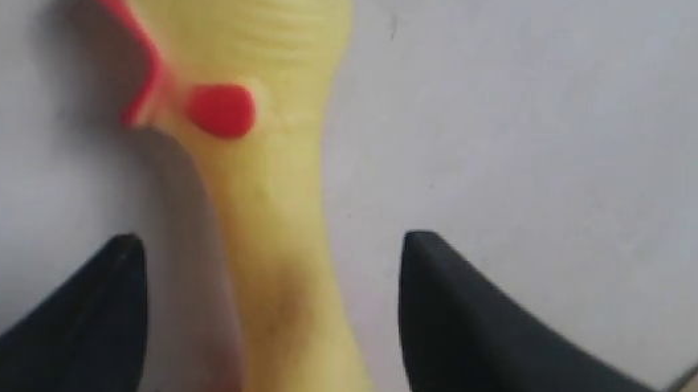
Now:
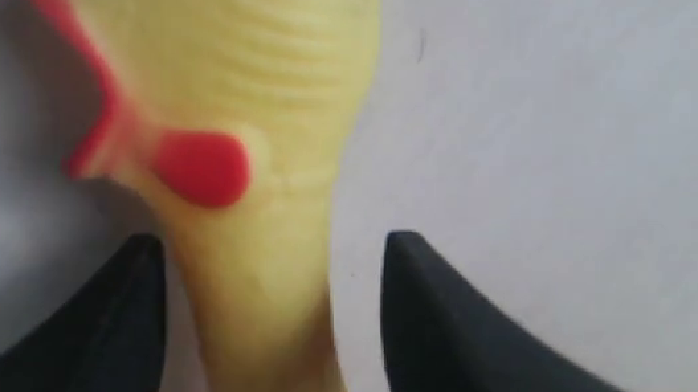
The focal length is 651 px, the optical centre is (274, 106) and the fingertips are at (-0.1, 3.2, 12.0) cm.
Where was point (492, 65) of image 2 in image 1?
[452, 43]
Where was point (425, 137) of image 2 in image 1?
[400, 102]
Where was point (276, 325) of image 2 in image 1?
[282, 230]
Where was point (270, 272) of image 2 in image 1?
[275, 189]
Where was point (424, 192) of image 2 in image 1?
[402, 148]
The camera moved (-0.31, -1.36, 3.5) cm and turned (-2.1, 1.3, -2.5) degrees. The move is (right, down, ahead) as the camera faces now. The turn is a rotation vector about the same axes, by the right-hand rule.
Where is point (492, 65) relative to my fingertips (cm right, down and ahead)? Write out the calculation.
Same point in image 1: (452, 43)
Lens distortion: small
With the camera's turn undone = (452, 43) rotated by (2.1, -1.3, 2.5) degrees = (440, 27)
Disparity in x = 440 − 492 = -52 px
Pixels from centre = 440 − 274 = 166 px
Depth = (focal length × move right − pixels from centre × move ahead) / disparity = (651 × (-0.31) − 166 × 3.5) / (-52) = (-201.81 − 581) / (-52) = -782.81 / (-52) = 15.1 cm
Right of the camera = (x − centre x) × depth / focal length = (492 − 274) × 15.1 / 651 = 5.1 cm
Down from the camera = (y − centre y) × depth / focal length = (65 − 106) × 15.1 / 651 = -1.0 cm
From the fingertips = (right, down, depth) − fingertips = (5.1, -1.0, 15.1) − (-0.1, 3.2, 12.0) = (5.2, -4.2, 3.1) cm
Would the fingertips close on that exact spot? no
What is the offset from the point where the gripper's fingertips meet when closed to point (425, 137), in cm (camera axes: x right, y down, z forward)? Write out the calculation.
Same point in image 1: (400, 102)
Lens distortion: small
With the camera's turn undone = (400, 102) rotated by (2.1, -1.3, 2.5) degrees = (385, 83)
Disparity in y = 83 − 137 = -54 px
Pixels from centre = 83 − 106 = -23 px
Depth = (focal length × move down − pixels from centre × move ahead) / disparity = (651 × (-1.36) − (-23) × 3.5) / (-54) = (-885.36 − (-80.5)) / (-54) = -804.86 / (-54) = 14.9 cm
Right of the camera = (x − centre x) × depth / focal length = (425 − 274) × 14.9 / 651 = 3.5 cm
Down from the camera = (y − centre y) × depth / focal length = (137 − 106) × 14.9 / 651 = 0.7 cm
From the fingertips = (right, down, depth) − fingertips = (3.5, 0.7, 14.9) − (-0.1, 3.2, 12.0) = (3.6, -2.5, 2.9) cm
Would the fingertips close on that exact spot? no
